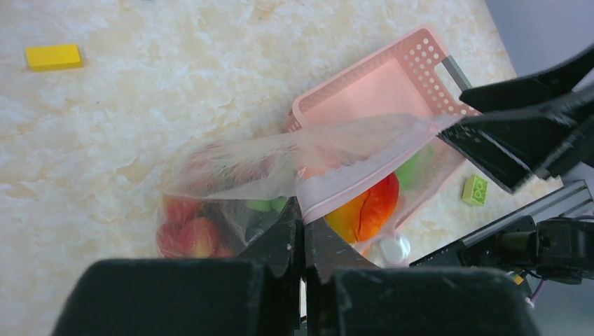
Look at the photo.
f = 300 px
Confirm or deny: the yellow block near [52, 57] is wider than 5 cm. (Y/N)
N.
